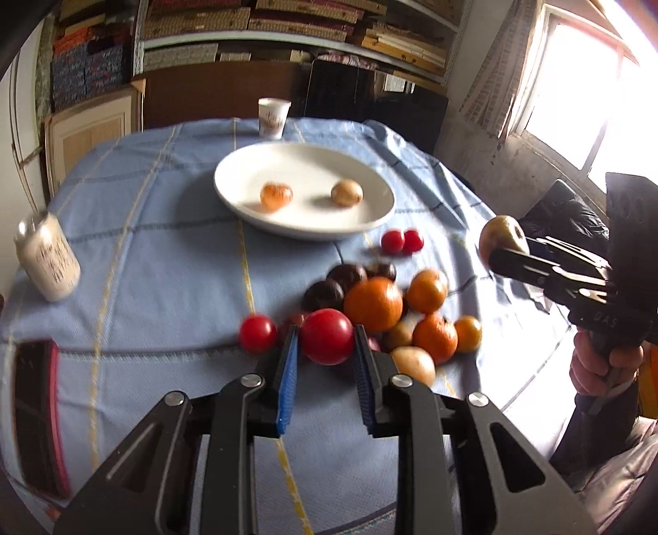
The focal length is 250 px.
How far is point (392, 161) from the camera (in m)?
0.52
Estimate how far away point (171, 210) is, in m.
0.28
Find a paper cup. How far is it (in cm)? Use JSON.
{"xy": [272, 110], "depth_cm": 44.5}
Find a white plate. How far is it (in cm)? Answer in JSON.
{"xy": [311, 170], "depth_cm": 40.6}
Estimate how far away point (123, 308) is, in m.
0.18
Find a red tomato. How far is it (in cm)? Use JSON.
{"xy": [327, 331], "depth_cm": 11.0}
